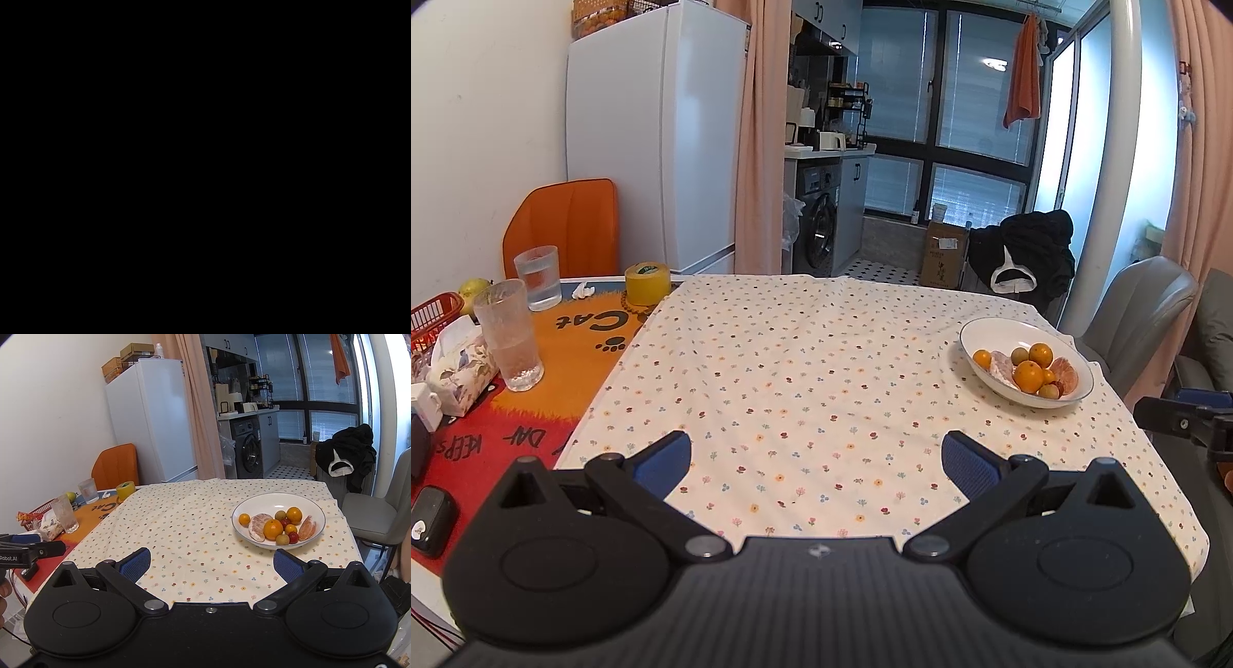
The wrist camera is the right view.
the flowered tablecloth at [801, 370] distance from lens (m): 0.461
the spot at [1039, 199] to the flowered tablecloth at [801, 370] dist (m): 2.481
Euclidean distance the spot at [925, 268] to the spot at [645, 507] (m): 2.752
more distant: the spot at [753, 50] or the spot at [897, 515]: spot at [753, 50]
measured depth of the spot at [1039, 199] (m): 2.148
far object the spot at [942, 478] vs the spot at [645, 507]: spot at [942, 478]
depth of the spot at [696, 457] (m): 0.330
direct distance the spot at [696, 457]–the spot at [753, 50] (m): 1.321
